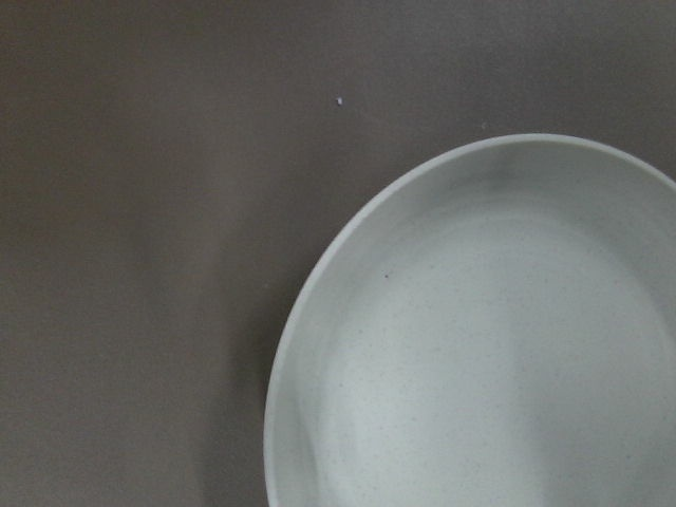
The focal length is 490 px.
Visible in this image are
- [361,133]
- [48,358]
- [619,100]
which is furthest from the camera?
[619,100]

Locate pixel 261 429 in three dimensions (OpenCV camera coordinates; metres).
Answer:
(-0.028, 0.063, 0.178)

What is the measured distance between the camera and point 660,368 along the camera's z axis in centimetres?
21.0

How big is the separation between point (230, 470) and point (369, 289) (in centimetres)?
8.1

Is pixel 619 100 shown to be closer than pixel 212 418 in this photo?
No

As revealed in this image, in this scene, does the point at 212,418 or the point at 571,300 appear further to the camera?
the point at 571,300

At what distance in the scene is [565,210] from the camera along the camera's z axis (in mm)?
202

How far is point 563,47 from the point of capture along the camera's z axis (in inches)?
8.22

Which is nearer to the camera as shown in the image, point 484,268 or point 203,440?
point 203,440

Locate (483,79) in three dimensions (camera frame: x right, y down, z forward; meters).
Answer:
(0.059, -0.072, 0.201)

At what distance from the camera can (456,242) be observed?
19.3cm

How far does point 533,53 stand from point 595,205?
0.07 m

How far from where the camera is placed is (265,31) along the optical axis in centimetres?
18.4

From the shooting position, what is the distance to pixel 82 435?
0.17 metres

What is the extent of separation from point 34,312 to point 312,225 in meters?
0.10

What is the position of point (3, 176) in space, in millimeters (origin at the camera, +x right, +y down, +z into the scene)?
(-112, -27, 164)

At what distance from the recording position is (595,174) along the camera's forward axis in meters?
0.19

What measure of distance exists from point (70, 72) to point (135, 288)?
78mm

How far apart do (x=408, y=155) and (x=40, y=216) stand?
0.13 m

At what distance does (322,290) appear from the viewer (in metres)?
0.17

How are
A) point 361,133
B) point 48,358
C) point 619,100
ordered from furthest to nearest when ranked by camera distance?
point 619,100
point 361,133
point 48,358

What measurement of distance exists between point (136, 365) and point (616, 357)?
190 millimetres

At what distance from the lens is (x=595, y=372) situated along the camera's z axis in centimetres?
20.3
